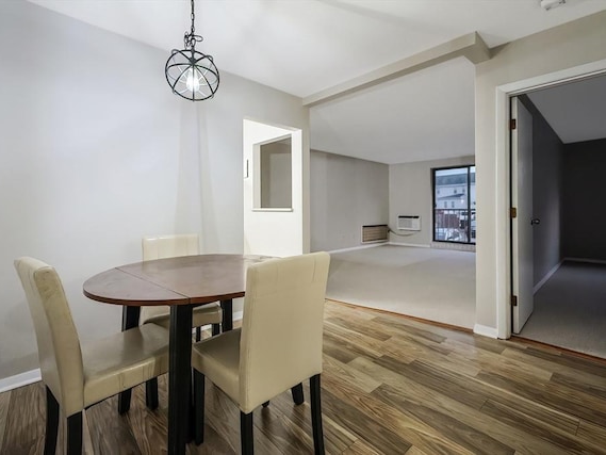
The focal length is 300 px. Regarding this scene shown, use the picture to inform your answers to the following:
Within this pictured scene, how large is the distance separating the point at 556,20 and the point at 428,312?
2530 mm

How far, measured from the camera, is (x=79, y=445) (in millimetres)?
1076

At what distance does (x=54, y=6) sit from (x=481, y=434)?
3.44 meters

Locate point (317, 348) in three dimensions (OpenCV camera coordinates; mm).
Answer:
(66, 523, 1294)

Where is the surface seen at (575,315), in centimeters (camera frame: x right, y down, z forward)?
(263, 85, 282)

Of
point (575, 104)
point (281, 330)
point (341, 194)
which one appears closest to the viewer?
point (281, 330)

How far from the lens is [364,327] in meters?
2.65

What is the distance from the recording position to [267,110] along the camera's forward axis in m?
3.17

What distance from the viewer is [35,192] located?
194 cm

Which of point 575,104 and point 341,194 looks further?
point 341,194

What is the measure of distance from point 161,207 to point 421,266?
14.6 ft

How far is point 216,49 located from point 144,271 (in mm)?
1883

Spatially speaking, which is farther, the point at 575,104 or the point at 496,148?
the point at 575,104

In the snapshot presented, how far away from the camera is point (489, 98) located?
2.39 meters

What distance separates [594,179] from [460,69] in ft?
16.1

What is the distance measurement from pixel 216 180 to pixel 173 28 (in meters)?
1.18

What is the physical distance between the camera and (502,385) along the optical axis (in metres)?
1.75

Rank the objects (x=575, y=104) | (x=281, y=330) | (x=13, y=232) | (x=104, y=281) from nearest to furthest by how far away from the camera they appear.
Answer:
(x=281, y=330)
(x=104, y=281)
(x=13, y=232)
(x=575, y=104)

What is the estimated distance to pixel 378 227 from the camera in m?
8.60

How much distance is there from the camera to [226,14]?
6.65ft

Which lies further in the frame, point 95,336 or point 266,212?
point 266,212

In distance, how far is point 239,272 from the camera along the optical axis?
1525 millimetres

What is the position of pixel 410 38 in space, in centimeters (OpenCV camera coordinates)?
(83, -146, 230)
